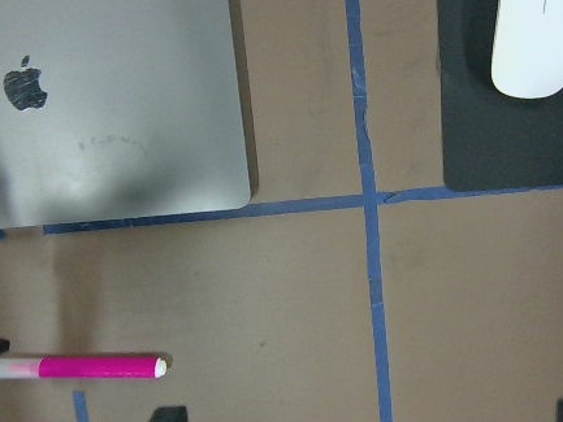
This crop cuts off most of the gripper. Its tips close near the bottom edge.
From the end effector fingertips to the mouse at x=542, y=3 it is 13.1 inches.
